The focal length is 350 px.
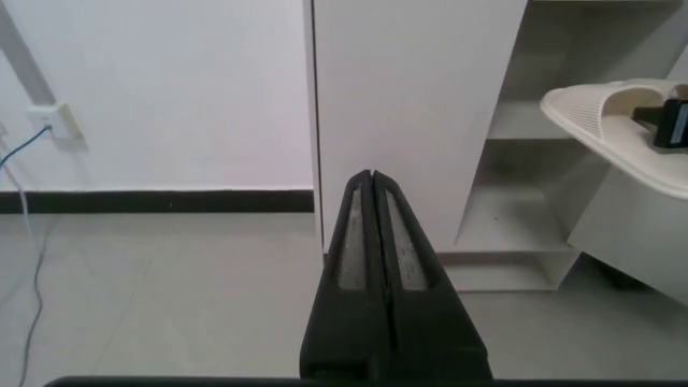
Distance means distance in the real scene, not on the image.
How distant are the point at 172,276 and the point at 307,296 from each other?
0.895 ft

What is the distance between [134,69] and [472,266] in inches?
28.81

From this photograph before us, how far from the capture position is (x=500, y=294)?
68.0 centimetres

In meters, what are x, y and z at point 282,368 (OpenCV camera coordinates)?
(-0.091, 0.276, 0.568)

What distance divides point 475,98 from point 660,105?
0.560 ft

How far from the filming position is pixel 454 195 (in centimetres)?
51.3

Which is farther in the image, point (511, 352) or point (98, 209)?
point (98, 209)

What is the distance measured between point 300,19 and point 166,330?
0.581 metres

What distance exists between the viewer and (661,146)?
0.938 ft

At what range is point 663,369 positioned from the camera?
0.571 m

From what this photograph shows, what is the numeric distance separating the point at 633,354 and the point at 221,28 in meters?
0.895

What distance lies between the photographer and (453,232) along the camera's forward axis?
56.4 centimetres

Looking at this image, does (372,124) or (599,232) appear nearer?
(372,124)

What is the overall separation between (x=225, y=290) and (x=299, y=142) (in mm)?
325

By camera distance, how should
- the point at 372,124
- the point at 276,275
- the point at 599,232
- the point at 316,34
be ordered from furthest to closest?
the point at 276,275 → the point at 599,232 → the point at 372,124 → the point at 316,34

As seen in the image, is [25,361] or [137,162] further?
[137,162]

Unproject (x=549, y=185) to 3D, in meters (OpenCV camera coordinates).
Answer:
(0.396, -0.024, 0.650)

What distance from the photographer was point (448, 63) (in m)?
0.390

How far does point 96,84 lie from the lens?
0.640 m

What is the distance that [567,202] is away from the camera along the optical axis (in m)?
0.599

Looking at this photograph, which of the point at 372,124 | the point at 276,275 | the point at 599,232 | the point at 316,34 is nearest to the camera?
the point at 316,34

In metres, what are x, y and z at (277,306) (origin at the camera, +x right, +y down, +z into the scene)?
(-0.112, 0.201, 0.648)

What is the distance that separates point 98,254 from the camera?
28.73 inches
